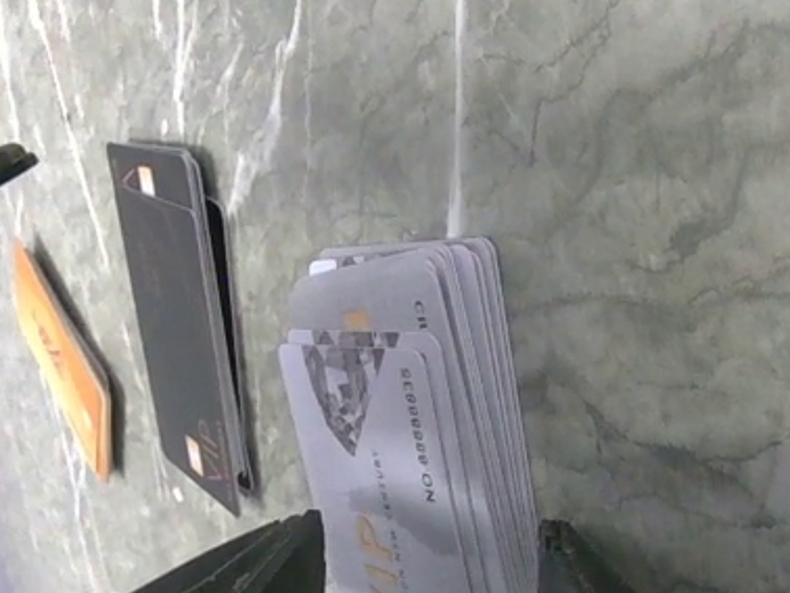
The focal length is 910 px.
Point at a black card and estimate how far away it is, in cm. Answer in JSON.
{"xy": [178, 276], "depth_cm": 23.4}
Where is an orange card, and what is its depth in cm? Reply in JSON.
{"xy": [67, 364], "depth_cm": 35.1}
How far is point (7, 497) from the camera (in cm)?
62.1
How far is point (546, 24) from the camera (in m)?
0.122
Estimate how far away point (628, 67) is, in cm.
11.3
